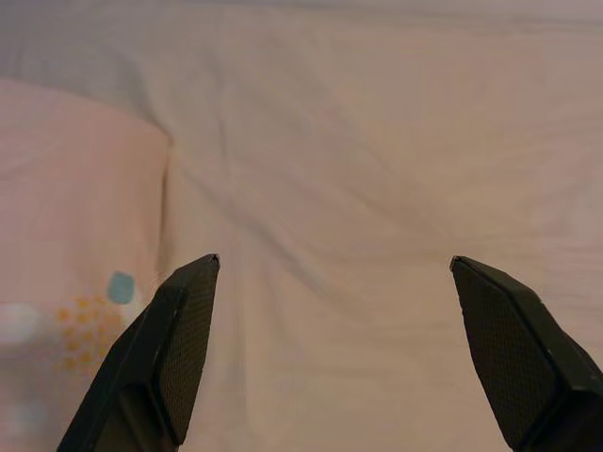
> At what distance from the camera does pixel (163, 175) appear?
41.9 cm
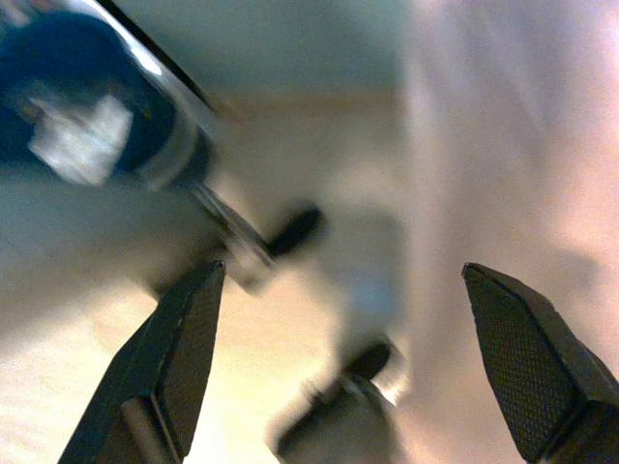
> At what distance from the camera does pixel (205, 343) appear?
9.1 cm
